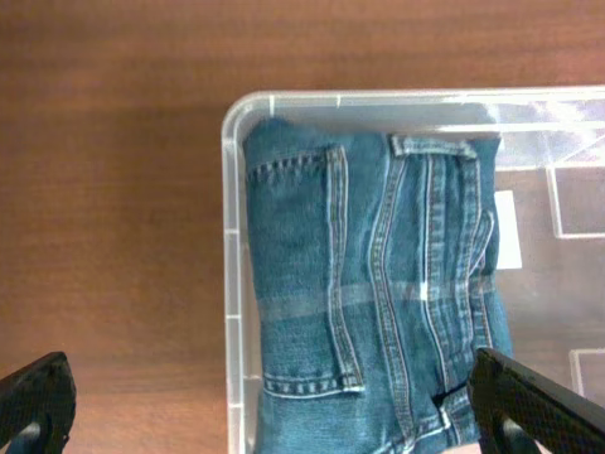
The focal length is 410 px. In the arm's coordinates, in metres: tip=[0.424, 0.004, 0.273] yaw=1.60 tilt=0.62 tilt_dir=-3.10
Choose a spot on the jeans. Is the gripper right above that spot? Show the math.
Jeans: pixel (372, 226)
Going straight down, the gripper lands at: (275, 327)
Offset right in the picture: about 0.064 m
Offset up in the picture: about 0.064 m
Picture right, in the arm's axes = (cos(yaw), sin(yaw)) = (cos(1.60), sin(1.60)) = (-0.029, 1.000)
Picture up, in the arm's axes = (-sin(yaw), cos(yaw)) = (-1.000, -0.029)
Move = offset right * picture right + offset up * picture up = 0.064 * (-0.029, 1.000) + 0.064 * (-1.000, -0.029) = (-0.066, 0.062) m
Target = tip + move = (0.424, 0.004) + (-0.066, 0.062) = (0.358, 0.066) m
Length of the move = sqrt((-0.066)^2 + 0.062^2) = 0.091 m
Lined up (within 0.02 m)? 0.091 >= 0.02, so no
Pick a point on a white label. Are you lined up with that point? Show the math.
White label: pixel (509, 260)
Going straight down, the gripper lands at: (275, 327)
Offset right in the picture: about 0.222 m
Offset up in the picture: about 0.053 m
Picture right, in the arm's axes = (cos(yaw), sin(yaw)) = (cos(1.60), sin(1.60)) = (-0.029, 1.000)
Picture up, in the arm's axes = (-sin(yaw), cos(yaw)) = (-1.000, -0.029)
Move = offset right * picture right + offset up * picture up = 0.222 * (-0.029, 1.000) + 0.053 * (-1.000, -0.029) = (-0.059, 0.220) m
Target = tip + move = (0.424, 0.004) + (-0.059, 0.220) = (0.365, 0.224) m
Length of the move = sqrt((-0.059)^2 + 0.220^2) = 0.228 m
Lined up (within 0.02 m)? 0.228 >= 0.02, so no
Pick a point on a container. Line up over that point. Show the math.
Container: pixel (589, 145)
Going straight down, the gripper lands at: (275, 327)
Offset right in the picture: about 0.270 m
Offset up in the picture: about 0.148 m
Picture right, in the arm's axes = (cos(yaw), sin(yaw)) = (cos(1.60), sin(1.60)) = (-0.029, 1.000)
Picture up, in the arm's axes = (-sin(yaw), cos(yaw)) = (-1.000, -0.029)
Move = offset right * picture right + offset up * picture up = 0.270 * (-0.029, 1.000) + 0.148 * (-1.000, -0.029) = (-0.156, 0.266) m
Target = tip + move = (0.424, 0.004) + (-0.156, 0.266) = (0.268, 0.270) m
Length of the move = sqrt((-0.156)^2 + 0.266^2) = 0.308 m
Already lined up (within 0.02 m)? 0.308 >= 0.02, so no
